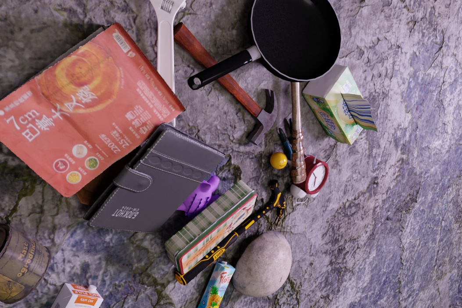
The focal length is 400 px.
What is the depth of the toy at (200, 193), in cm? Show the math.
Opposite edges: (219, 178), (185, 215)
True size ≈ 9.9 cm
Apparent size = sqrt((219 - 185)^2 + (215 - 178)^2) = 50 px
Depth = focal length * true size / apparent size = 400 * 9.9 / 50 = 79.2 cm
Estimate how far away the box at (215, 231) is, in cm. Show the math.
Opposite edges: (171, 262), (252, 189)
True size ≈ 22.3 cm
Apparent size = sqrt((252 - 171)^2 + (262 - 189)^2) = 109 px
Depth = focal length * true size / apparent size = 400 * 22.3 / 109 = 81.8 cm
